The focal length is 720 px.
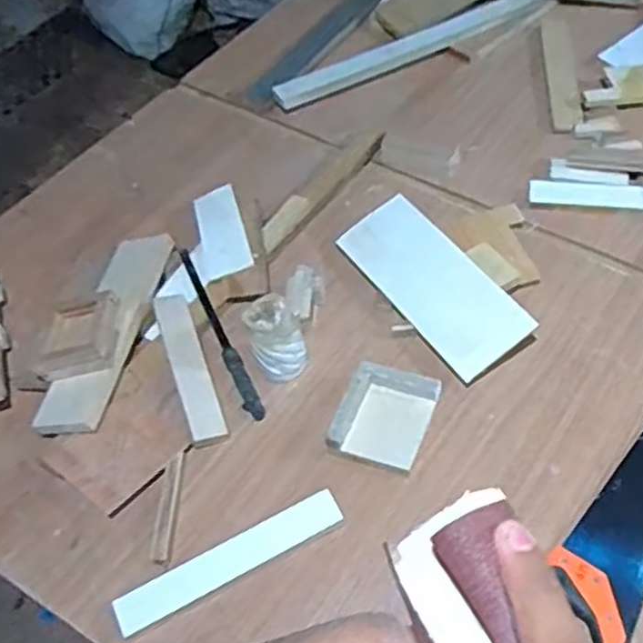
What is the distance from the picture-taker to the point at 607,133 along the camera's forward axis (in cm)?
117.4

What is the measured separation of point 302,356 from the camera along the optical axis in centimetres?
93.8

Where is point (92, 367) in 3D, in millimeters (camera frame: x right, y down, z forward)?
(-274, 68, 947)

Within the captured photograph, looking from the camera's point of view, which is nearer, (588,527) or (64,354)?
(588,527)

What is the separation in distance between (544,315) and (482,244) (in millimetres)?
137

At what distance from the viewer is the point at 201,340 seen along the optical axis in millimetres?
1005

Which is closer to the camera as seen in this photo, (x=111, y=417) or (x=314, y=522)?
(x=314, y=522)

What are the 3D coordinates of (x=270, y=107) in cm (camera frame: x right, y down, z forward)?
(-7.3, -35.4, 133.2)

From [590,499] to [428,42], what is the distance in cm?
93.1

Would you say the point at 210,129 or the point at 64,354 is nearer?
the point at 64,354

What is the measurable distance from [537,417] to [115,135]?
0.873m

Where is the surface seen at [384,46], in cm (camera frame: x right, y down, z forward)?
(12.7, -47.7, 136.4)

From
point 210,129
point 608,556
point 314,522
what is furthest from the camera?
point 210,129

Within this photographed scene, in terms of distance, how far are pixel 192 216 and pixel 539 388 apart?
1.876ft

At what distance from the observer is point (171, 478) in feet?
2.878

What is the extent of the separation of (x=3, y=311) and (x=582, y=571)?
33.79 inches

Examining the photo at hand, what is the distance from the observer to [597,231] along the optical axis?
3.458 feet

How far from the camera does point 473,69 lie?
4.384 feet

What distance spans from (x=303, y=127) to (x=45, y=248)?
457 millimetres

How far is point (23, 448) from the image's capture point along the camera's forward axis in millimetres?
952

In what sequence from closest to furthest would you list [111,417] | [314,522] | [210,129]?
[314,522] < [111,417] < [210,129]

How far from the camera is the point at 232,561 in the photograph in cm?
80.7

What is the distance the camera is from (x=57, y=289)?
1.115m
